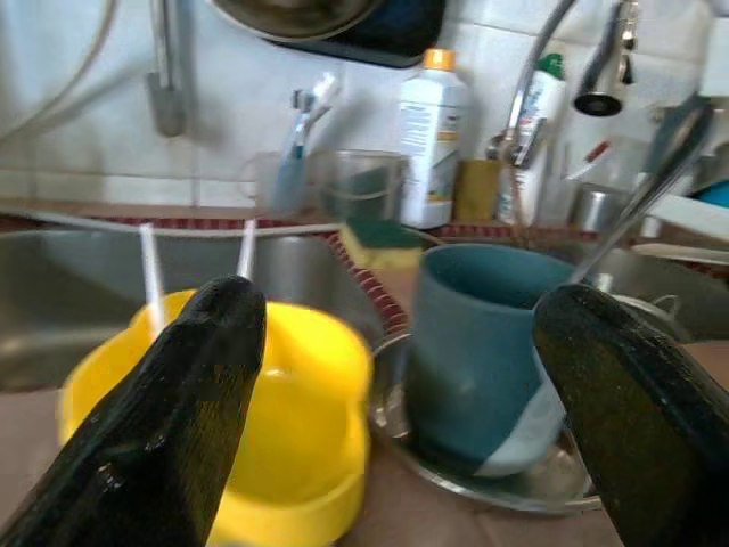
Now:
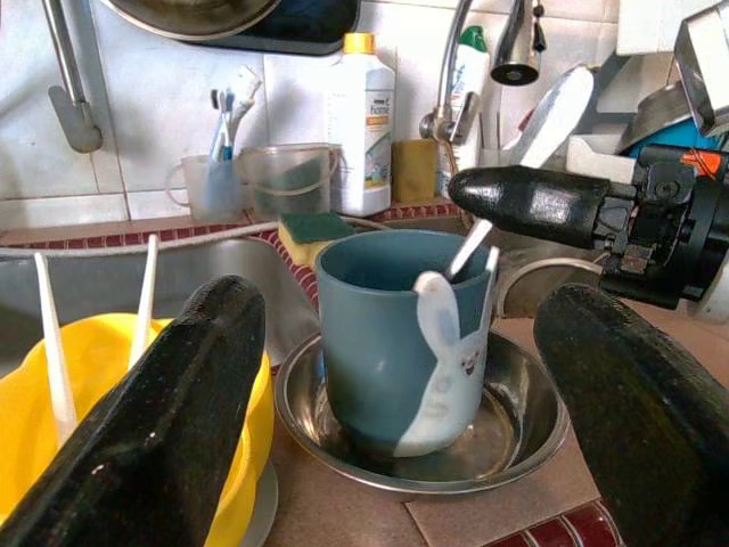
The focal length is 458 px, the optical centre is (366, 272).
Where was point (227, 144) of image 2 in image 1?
[300, 143]
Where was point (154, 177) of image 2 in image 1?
[225, 167]
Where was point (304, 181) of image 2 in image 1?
[370, 188]
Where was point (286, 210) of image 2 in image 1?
[350, 213]
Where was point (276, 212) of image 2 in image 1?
[340, 214]
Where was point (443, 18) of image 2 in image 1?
[523, 43]
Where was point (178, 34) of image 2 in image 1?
[269, 35]
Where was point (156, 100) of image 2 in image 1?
[238, 95]
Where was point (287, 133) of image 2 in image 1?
[357, 140]
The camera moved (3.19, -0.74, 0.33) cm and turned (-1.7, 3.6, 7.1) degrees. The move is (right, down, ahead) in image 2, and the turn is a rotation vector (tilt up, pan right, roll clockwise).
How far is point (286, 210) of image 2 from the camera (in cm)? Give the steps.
In image 1: (350, 213)
Lens distortion: small
Without the rotation = (350, 213) rotated by (1.7, -3.6, -7.1) degrees = (313, 203)
Parallax in x = 313 - 286 = 27 px
Pixels from centre = 313 - 366 = -53 px
Depth = (focal length * move right - pixels from centre * move ahead) / parallax = (458 * 3.19 - (-53) * 0.33) / 27 = (1461.02 - (-17.49)) / 27 = 1478.51 / 27 = 54.8 cm
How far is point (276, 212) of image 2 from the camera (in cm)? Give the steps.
In image 1: (340, 214)
Lens distortion: small
Without the rotation = (340, 214) rotated by (1.7, -3.6, -7.1) degrees = (303, 205)
Parallax in x = 303 - 276 = 27 px
Pixels from centre = 303 - 366 = -63 px
Depth = (focal length * move right - pixels from centre * move ahead) / parallax = (458 * 3.19 - (-63) * 0.33) / 27 = (1461.02 - (-20.79)) / 27 = 1481.81 / 27 = 54.9 cm
